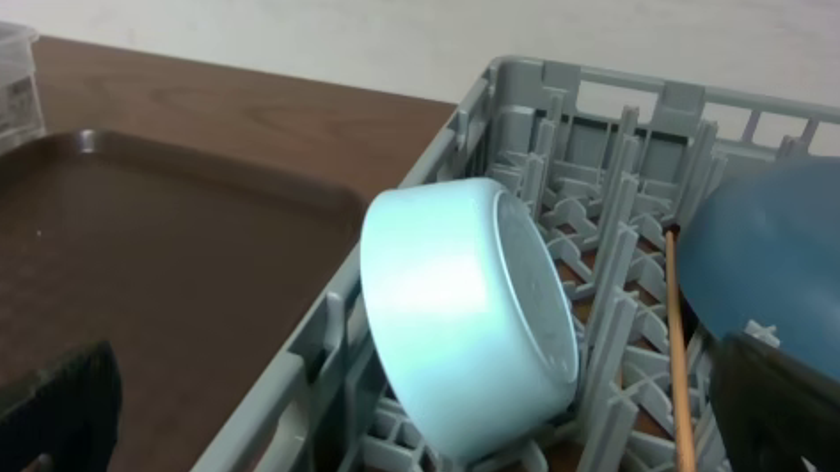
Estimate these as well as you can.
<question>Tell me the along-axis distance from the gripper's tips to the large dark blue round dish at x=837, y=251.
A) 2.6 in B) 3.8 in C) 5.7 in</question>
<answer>C</answer>
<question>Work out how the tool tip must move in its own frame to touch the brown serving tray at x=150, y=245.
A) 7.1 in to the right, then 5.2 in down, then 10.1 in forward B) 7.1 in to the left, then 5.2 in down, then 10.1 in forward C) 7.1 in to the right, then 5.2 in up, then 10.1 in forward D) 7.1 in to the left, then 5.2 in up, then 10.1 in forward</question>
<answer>B</answer>
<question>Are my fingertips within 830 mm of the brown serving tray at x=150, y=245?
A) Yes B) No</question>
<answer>A</answer>
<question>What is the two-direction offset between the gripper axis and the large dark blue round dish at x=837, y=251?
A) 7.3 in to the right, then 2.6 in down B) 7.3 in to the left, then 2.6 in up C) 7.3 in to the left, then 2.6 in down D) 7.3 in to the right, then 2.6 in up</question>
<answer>A</answer>
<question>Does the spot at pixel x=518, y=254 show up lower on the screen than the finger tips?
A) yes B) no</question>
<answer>B</answer>
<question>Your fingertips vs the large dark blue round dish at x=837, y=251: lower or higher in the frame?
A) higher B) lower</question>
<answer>B</answer>
